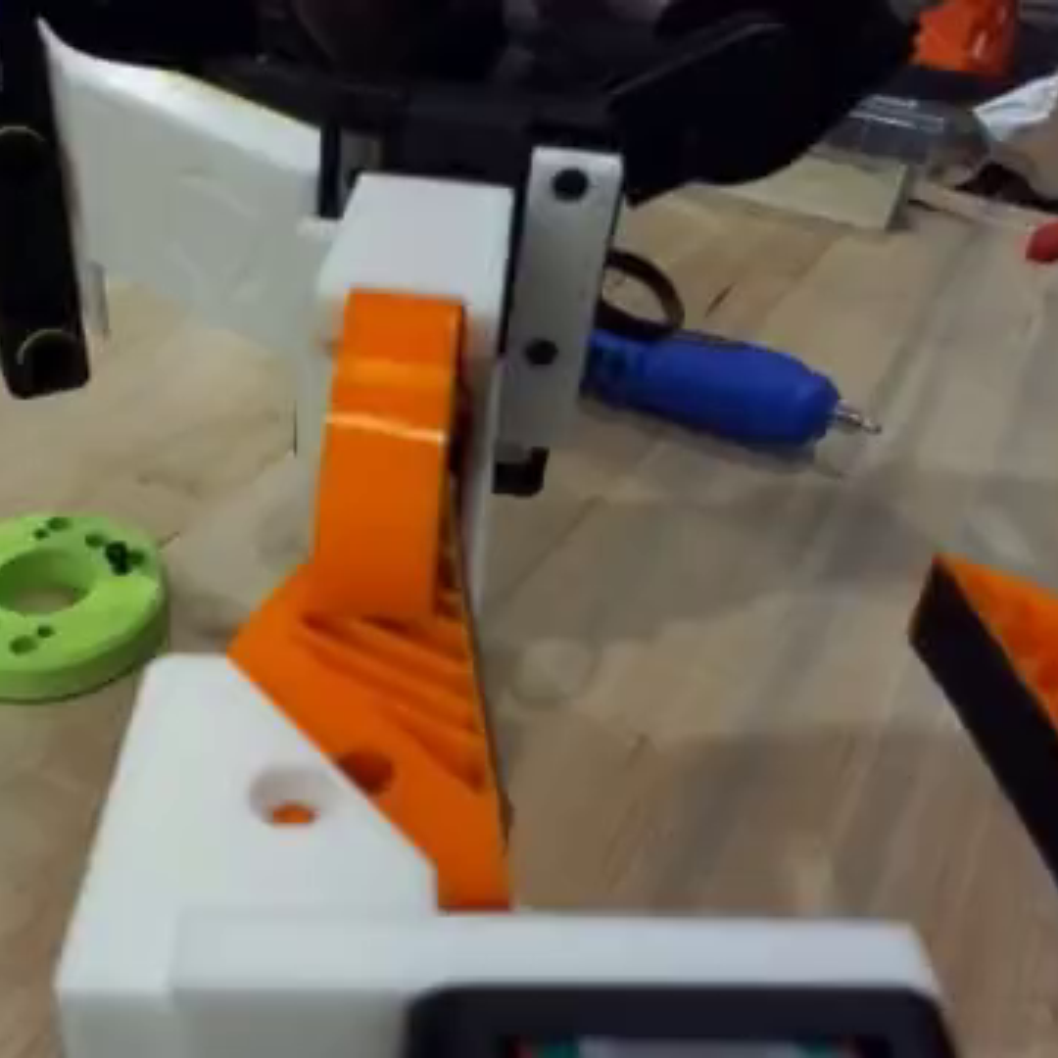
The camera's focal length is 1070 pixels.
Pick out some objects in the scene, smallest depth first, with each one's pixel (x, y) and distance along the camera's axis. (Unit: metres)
1. orange plastic object: [395, 389]; 0.162 m
2. blue screwdriver: [750, 395]; 0.520 m

